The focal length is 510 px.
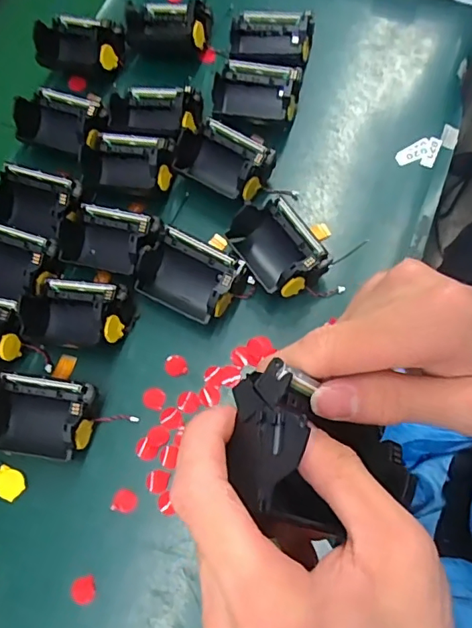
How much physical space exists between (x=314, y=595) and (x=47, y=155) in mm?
409

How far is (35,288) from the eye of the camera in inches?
14.81

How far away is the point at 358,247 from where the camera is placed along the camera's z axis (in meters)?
0.41

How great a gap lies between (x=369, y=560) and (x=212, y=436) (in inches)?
2.58

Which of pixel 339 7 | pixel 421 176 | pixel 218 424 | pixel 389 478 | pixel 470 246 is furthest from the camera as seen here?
pixel 470 246

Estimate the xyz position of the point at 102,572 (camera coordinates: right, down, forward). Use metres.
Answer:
(-0.089, 0.174, 0.327)

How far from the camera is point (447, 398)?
192 millimetres

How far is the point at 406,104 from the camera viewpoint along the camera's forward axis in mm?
461

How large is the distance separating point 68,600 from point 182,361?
0.18 metres

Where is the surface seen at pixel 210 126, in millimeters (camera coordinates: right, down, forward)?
(-21, -155, 430)

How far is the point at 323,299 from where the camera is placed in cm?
39.4

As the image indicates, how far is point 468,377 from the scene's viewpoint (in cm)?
19.4

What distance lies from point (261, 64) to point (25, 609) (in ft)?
1.50

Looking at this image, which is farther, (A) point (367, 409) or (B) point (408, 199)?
(B) point (408, 199)

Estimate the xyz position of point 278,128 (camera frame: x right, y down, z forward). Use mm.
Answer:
(37, -160, 452)

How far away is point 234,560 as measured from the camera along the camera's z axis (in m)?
0.15

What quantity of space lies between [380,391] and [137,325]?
0.787ft

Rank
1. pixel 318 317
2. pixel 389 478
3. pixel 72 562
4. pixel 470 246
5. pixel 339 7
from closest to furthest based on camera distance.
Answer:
pixel 389 478 < pixel 72 562 < pixel 318 317 < pixel 339 7 < pixel 470 246

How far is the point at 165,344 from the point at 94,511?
0.13m

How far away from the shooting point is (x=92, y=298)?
38.3 centimetres

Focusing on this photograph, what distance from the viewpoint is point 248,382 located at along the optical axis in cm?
19.4

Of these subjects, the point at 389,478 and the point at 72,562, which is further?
the point at 72,562

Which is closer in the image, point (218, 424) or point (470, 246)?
point (218, 424)
